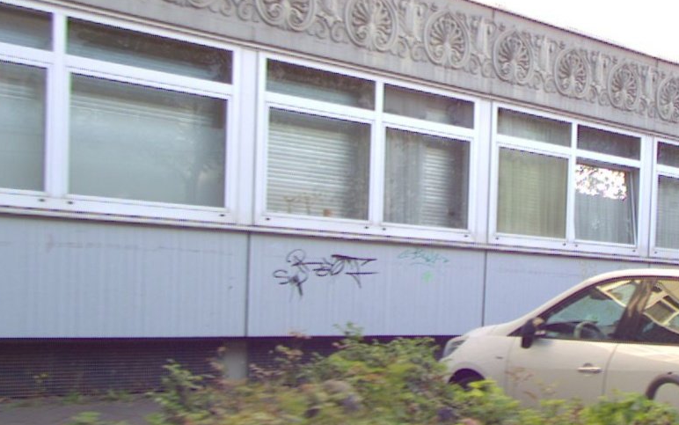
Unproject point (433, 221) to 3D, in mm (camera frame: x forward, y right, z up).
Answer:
(11246, 1223, -112)

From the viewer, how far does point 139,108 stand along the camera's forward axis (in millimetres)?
9347

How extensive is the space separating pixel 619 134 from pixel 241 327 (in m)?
6.92

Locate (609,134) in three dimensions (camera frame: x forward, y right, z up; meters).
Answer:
(13.06, 4.09, 1.15)

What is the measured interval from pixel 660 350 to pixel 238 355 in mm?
5112

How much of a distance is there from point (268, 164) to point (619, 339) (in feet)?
15.8

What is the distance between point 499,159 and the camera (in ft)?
37.9

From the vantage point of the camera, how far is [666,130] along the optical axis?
13.5m

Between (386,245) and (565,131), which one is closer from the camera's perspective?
(386,245)

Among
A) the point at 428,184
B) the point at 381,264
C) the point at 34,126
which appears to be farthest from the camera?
the point at 428,184

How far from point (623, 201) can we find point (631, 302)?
7.41m

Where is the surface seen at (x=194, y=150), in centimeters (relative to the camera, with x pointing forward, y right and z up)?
(953, -149, 61)

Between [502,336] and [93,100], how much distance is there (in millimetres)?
4705

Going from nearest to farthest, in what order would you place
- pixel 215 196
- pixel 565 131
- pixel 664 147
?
pixel 215 196, pixel 565 131, pixel 664 147

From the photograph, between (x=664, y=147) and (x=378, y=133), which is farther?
(x=664, y=147)

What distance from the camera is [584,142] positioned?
12.8m

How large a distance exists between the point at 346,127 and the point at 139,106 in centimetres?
251

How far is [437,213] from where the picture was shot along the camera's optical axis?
1129cm

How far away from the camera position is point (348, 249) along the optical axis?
1020 cm

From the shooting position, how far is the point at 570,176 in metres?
12.3

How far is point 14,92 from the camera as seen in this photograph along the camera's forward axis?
8.75 meters

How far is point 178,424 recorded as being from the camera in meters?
6.02
